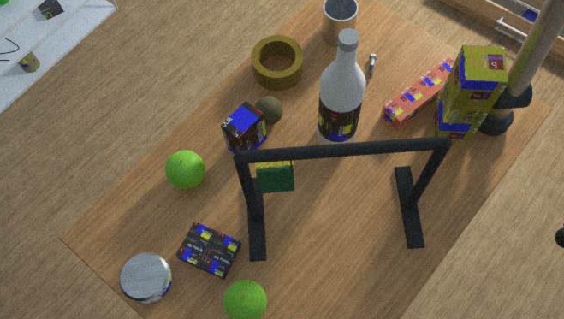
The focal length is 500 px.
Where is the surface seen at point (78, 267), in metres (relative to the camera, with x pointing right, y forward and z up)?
(-0.732, 1.824, -0.389)

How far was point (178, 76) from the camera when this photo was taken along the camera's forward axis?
2160mm

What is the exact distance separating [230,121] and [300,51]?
233 mm

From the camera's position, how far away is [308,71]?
1.07 meters

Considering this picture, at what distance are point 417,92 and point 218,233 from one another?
1.557 ft

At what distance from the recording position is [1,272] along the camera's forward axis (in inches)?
71.95

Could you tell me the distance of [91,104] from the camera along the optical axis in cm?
211.5

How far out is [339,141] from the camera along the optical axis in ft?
3.10

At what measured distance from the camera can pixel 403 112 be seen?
972 millimetres

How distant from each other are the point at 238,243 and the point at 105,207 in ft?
0.88

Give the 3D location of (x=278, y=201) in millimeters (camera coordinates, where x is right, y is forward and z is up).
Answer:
(-6, 944, -79)

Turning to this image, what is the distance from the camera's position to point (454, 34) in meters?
2.20

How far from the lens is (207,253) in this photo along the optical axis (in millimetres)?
878

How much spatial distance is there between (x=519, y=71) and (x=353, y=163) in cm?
33.4

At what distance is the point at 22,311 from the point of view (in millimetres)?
1765

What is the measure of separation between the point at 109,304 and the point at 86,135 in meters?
0.70

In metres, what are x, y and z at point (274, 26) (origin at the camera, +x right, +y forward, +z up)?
(-0.033, 2.257, 0.595)
